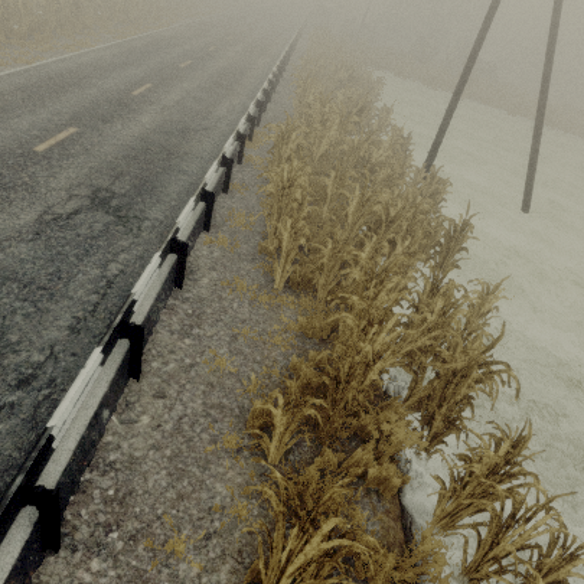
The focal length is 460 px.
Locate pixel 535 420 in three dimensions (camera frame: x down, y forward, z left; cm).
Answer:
(214, 788, -415)

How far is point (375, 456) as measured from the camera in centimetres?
600

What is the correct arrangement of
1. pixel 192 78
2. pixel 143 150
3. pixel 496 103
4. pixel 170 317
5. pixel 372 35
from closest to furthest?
1. pixel 170 317
2. pixel 143 150
3. pixel 192 78
4. pixel 496 103
5. pixel 372 35

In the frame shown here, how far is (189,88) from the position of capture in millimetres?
16872

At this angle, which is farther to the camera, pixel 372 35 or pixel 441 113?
pixel 372 35

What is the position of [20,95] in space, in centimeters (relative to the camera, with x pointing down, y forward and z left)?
(-537, 1244, 734)

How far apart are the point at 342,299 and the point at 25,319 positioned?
4.82 metres

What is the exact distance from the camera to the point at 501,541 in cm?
481

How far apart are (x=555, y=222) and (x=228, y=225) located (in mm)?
13501

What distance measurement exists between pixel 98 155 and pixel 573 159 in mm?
29416

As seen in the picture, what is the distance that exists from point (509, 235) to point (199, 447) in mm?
12805

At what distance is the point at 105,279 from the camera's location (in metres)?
7.18

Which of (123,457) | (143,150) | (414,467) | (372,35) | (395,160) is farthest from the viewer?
(372,35)

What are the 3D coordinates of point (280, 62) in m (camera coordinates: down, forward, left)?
(-12.25, 23.48, 0.61)

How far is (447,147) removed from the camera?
23132 millimetres

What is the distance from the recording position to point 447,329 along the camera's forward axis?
6.47 meters

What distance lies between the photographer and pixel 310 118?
13.8 m

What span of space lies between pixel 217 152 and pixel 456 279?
721cm

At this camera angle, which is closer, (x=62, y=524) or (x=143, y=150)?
(x=62, y=524)

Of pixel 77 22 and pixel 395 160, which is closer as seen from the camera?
pixel 395 160

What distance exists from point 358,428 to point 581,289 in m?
9.93

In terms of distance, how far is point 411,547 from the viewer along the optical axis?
201 inches

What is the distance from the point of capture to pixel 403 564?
15.1 feet
